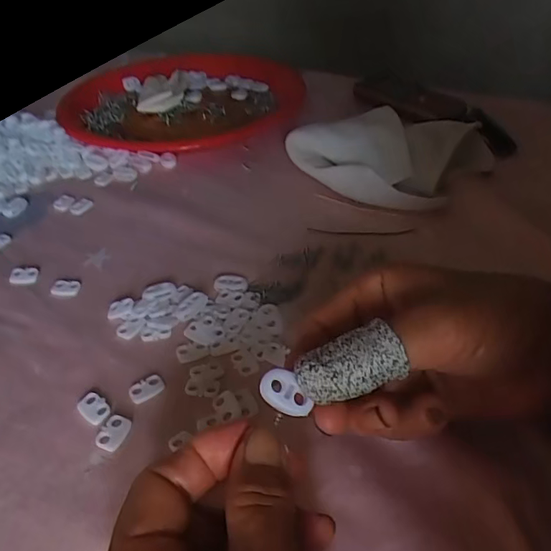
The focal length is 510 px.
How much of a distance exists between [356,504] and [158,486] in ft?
0.31

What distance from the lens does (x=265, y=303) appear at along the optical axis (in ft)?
1.03

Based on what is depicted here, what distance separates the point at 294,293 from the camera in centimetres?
32.8

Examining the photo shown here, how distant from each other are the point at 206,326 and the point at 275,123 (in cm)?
27.3

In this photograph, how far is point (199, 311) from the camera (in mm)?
312

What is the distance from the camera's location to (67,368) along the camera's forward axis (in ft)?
0.94

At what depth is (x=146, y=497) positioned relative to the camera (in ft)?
0.55

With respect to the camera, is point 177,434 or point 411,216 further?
point 411,216

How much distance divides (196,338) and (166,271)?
7.8 centimetres

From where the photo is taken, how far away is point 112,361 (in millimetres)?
291

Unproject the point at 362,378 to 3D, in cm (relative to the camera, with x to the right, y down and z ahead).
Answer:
(3.3, 3.9, 19.3)

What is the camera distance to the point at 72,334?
12.10 inches

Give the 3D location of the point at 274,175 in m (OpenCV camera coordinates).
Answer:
(-0.001, -0.087, 0.442)

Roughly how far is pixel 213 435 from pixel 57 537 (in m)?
0.09

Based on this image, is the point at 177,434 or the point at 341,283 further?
the point at 341,283

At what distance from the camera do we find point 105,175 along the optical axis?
449 millimetres

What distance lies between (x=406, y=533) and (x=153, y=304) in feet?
0.63

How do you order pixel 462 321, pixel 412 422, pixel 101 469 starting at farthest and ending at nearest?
pixel 101 469, pixel 412 422, pixel 462 321

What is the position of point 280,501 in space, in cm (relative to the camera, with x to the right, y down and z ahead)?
(0.2, 7.3, 16.3)

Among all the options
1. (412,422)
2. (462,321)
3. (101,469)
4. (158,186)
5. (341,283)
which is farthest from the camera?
(158,186)

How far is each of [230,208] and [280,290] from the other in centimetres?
10.6

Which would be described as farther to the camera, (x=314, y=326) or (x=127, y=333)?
(x=127, y=333)

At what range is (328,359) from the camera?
19.7 centimetres
